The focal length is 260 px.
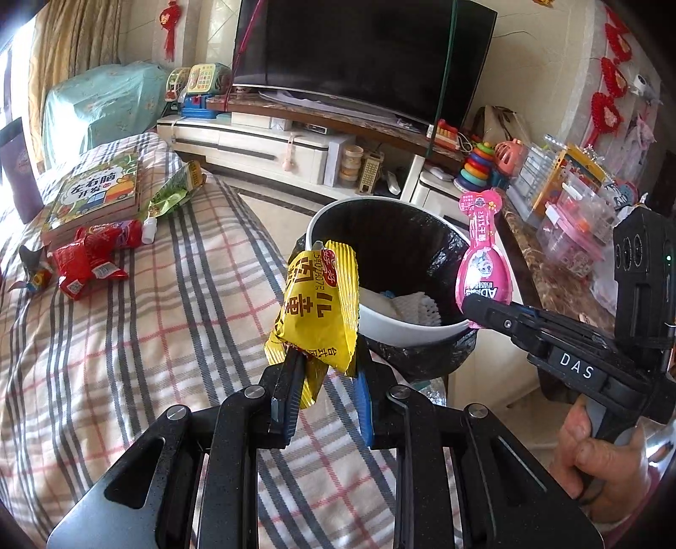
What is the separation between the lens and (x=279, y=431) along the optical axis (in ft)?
0.218

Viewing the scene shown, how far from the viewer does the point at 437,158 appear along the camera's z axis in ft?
2.991

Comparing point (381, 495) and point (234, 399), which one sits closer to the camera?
point (234, 399)

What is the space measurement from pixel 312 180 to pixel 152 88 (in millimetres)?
1248

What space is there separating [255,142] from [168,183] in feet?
3.254

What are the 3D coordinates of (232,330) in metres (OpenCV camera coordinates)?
(-0.073, 0.041, 0.193)

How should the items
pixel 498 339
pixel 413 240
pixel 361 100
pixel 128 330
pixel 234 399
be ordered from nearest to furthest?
pixel 234 399, pixel 128 330, pixel 413 240, pixel 498 339, pixel 361 100

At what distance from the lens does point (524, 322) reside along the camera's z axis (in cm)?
11.9

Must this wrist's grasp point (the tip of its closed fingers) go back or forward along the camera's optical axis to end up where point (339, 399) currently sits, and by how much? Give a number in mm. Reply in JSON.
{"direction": "forward", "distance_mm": 37}

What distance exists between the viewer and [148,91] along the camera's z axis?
100.4cm

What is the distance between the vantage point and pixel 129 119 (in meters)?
0.998

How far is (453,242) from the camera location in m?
0.298

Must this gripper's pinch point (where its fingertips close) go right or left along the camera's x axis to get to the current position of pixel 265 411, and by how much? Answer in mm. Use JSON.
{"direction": "left", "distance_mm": 19}

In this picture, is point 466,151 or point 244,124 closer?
point 466,151

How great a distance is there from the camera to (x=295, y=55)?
3.033 feet

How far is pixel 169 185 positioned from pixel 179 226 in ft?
0.224

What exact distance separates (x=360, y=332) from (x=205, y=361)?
12.2cm

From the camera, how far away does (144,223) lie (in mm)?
234

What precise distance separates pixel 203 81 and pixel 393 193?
1.246 metres

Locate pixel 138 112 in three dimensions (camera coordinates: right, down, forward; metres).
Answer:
(-1.132, -1.002, 1.031)

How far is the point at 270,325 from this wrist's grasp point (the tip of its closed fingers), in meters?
0.082

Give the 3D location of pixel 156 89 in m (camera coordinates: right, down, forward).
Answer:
(-1.049, -1.175, 1.039)

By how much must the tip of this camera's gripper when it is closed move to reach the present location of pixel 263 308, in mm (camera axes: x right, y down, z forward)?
(-51, -10, 79)

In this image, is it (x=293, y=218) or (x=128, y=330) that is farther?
(x=293, y=218)

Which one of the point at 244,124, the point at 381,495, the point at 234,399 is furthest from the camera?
the point at 244,124

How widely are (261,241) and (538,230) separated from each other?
0.650 meters

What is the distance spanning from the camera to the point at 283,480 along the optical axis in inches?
4.93
